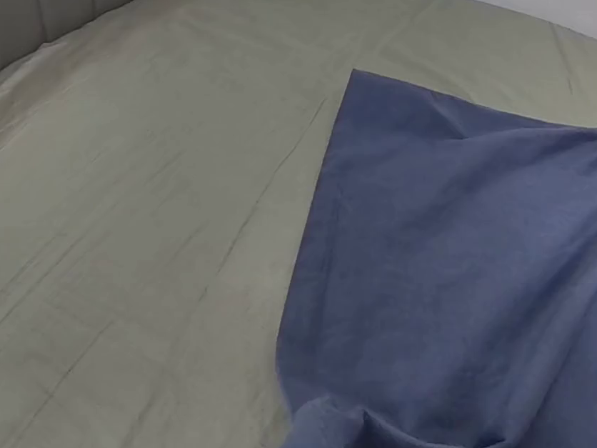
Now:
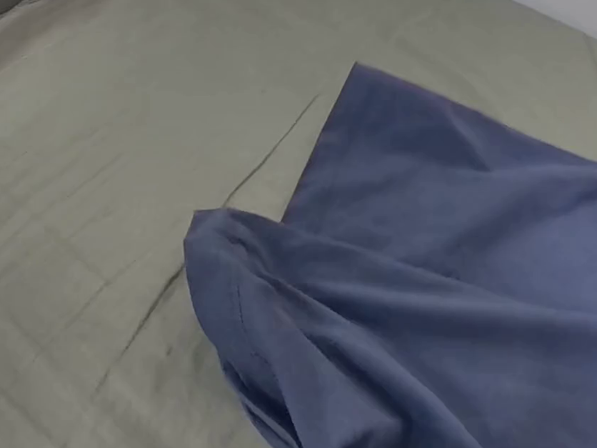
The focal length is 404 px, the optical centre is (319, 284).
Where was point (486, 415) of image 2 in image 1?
[486, 297]
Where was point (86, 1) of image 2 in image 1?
[104, 40]
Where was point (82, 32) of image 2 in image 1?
[112, 66]
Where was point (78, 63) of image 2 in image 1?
[119, 90]
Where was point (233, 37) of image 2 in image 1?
[246, 61]
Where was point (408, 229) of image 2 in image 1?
[409, 183]
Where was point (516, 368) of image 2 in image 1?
[504, 266]
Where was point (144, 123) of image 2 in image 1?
[193, 130]
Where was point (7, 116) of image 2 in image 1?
[67, 135]
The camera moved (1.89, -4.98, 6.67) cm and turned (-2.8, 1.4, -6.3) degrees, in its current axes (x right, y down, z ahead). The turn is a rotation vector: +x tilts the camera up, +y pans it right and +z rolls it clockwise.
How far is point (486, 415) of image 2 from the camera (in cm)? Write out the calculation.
Match in image 1: (486, 297)
Lens distortion: too large to triangulate
Estimated depth ≈ 16.1 cm
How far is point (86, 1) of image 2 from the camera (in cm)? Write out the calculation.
Match in image 1: (104, 40)
Lens distortion: too large to triangulate
Estimated depth ≈ 40.6 cm
